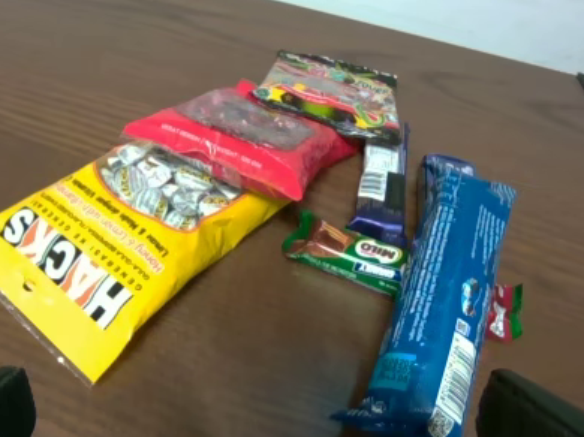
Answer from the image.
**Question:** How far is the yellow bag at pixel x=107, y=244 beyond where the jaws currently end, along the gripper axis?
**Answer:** 5.9 in

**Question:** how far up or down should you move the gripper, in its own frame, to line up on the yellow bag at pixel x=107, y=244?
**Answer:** 1.9 in down

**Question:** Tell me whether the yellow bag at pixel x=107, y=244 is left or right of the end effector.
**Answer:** Left

